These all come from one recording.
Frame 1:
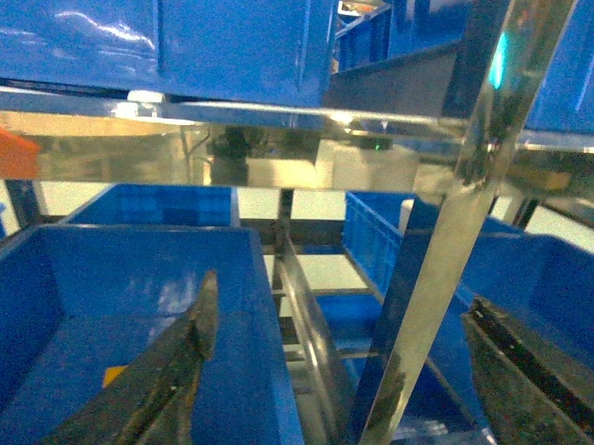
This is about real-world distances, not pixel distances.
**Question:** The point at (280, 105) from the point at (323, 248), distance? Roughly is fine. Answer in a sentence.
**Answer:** Measured in 3D, the distance from the point at (280, 105) to the point at (323, 248) is 903 millimeters.

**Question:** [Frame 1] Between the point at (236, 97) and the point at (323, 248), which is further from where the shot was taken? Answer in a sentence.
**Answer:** Out of the point at (323, 248) and the point at (236, 97), the one further from the camera is the point at (323, 248).

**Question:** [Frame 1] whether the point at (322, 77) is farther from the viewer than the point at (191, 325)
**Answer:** Yes.

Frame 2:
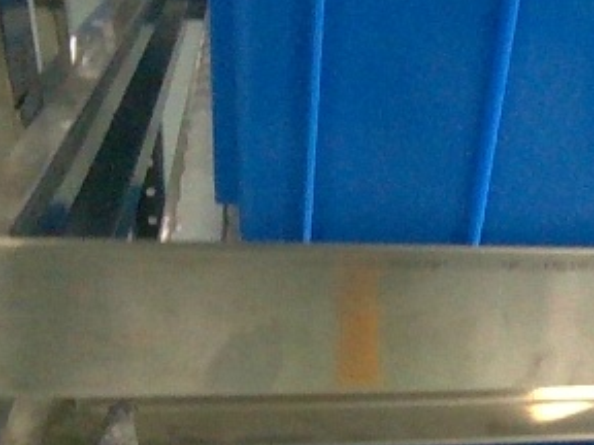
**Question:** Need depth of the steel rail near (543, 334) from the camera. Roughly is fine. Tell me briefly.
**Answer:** The depth of the steel rail near (543, 334) is 330 millimeters.

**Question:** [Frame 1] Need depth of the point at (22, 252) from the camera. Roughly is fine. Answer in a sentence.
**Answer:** The photo places the point at (22, 252) at a depth of 514 millimeters.

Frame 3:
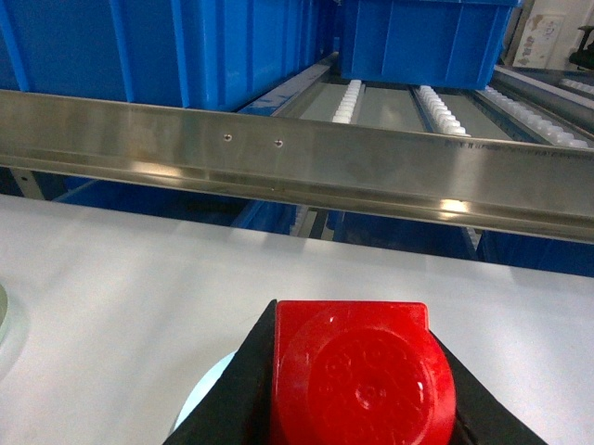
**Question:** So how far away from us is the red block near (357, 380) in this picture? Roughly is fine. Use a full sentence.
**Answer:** The distance between the camera and the red block near (357, 380) comes out to 63 millimeters.

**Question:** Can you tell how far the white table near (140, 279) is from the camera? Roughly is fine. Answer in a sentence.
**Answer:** Looking through the camera, the white table near (140, 279) is about 444 millimeters away.

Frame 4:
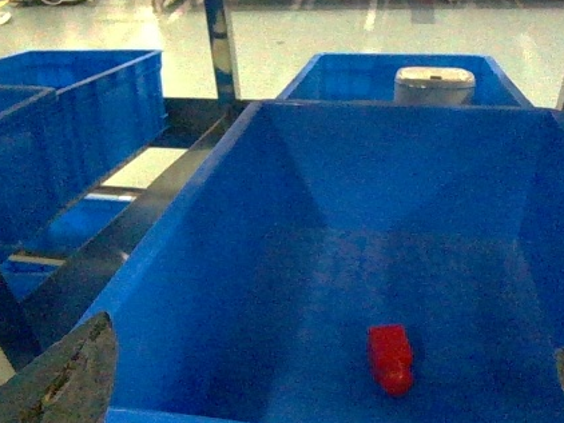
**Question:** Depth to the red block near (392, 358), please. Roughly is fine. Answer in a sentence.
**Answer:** The photo places the red block near (392, 358) at a depth of 450 millimeters.

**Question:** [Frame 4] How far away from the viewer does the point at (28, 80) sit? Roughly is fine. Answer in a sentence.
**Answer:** The point at (28, 80) appears at a camera distance of 1158 millimeters.

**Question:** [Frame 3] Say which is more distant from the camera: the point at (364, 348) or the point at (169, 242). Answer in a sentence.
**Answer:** Depth comparison of the point at (364, 348) and the point at (169, 242): the farther is the point at (169, 242).

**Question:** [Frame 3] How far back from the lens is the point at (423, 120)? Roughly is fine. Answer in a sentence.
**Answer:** Seen from the camera, the point at (423, 120) lies at a depth of 633 millimeters.

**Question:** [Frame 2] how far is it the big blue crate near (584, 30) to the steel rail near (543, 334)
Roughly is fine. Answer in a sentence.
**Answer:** The real-world distance between the big blue crate near (584, 30) and the steel rail near (543, 334) is approximately 121 millimeters.

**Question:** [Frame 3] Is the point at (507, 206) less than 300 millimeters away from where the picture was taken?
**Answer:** No.

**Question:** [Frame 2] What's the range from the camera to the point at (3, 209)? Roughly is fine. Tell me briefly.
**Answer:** The point at (3, 209) sits 330 millimeters from the camera.

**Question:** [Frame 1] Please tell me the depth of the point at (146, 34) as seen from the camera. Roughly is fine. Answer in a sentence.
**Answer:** The estimated depth of the point at (146, 34) from the camera is 229 millimeters.

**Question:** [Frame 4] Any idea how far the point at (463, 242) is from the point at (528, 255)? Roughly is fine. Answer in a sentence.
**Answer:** Taking depth into account, the point at (463, 242) and the point at (528, 255) are 78 millimeters apart.

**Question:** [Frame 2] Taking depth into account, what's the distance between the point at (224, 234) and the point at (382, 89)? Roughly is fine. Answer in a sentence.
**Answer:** Measured point to point, the point at (224, 234) and the point at (382, 89) are 86 millimeters apart.

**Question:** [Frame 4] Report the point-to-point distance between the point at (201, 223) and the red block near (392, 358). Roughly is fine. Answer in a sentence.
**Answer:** The vector from the point at (201, 223) to the red block near (392, 358) has a length of 197 millimeters.

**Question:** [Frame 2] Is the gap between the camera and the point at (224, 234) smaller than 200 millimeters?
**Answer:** No.

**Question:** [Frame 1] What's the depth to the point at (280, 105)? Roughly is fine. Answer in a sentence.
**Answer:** The estimated depth of the point at (280, 105) from the camera is 252 millimeters.

